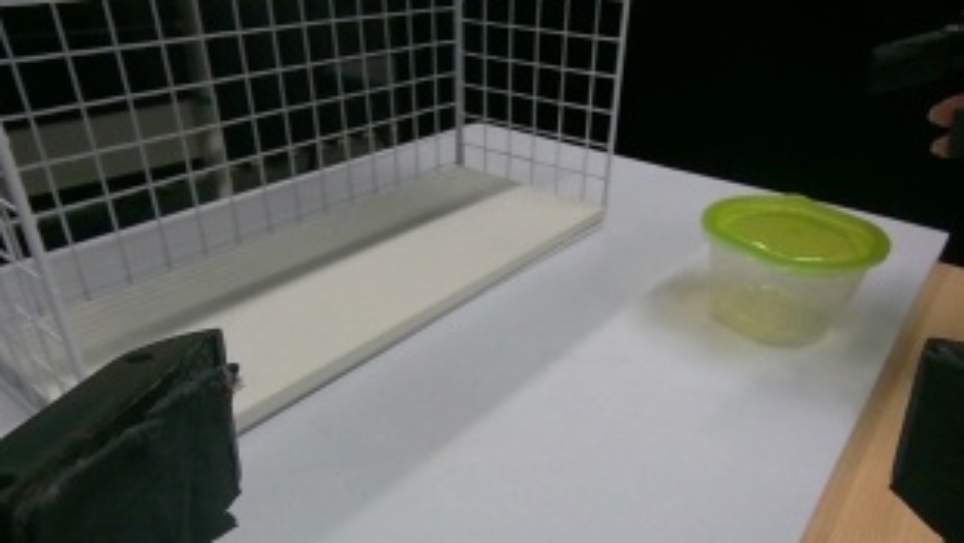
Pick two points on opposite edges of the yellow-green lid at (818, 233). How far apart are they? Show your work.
Physical span ≈ 10.6 cm
Opposite edges: (704, 222), (889, 240)
Span in the image = √((889 − 704)² + (240 − 222)²) = 186 px
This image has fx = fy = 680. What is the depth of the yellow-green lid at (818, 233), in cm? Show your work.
Depth = focal length × physical span ÷ span in the image = 680 × 10.6 ÷ 186 = 38.8 cm
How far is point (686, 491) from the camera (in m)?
0.298
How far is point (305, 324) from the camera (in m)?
0.380
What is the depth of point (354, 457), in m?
0.307
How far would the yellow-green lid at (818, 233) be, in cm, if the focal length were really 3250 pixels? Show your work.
Depth = focal length × physical span ÷ span in the image = 3250 × 10.6 ÷ 186 = 185.2 cm
